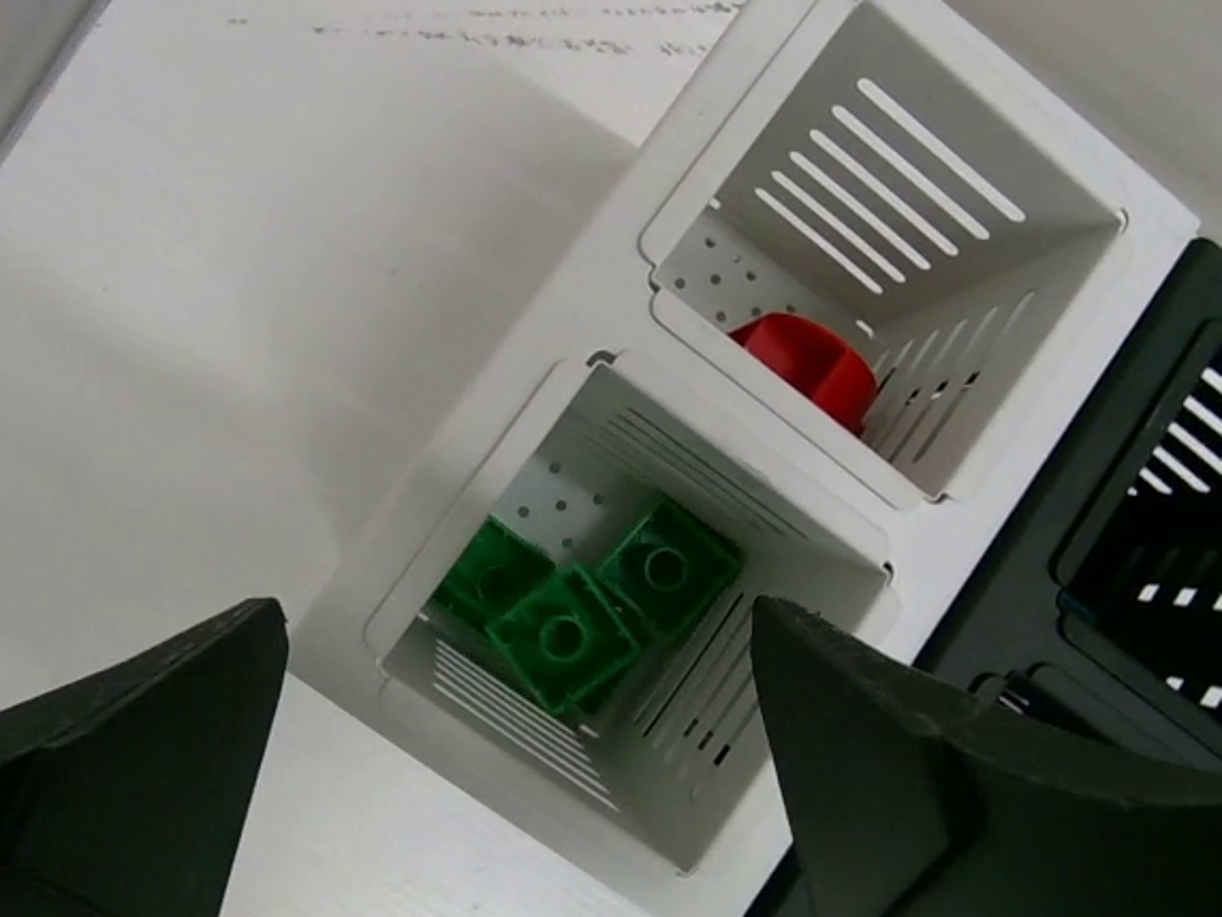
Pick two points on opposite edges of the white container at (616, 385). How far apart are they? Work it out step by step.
True size ≈ 18.5 cm
Edge pixels: (494, 807), (1001, 56)
Apparent size = √((1001 − 494)² + (807 − 56)²) = 906 px
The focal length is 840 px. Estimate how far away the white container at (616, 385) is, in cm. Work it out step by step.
Distance from the camera = focal length × true size / apparent size = 840 × 18.5 / 906 = 17.2 cm
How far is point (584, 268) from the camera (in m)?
0.163
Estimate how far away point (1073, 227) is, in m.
0.183
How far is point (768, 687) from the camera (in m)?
0.142
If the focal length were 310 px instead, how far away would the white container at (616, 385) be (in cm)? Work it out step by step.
Distance from the camera = focal length × true size / apparent size = 310 × 18.5 / 906 = 6.3 cm
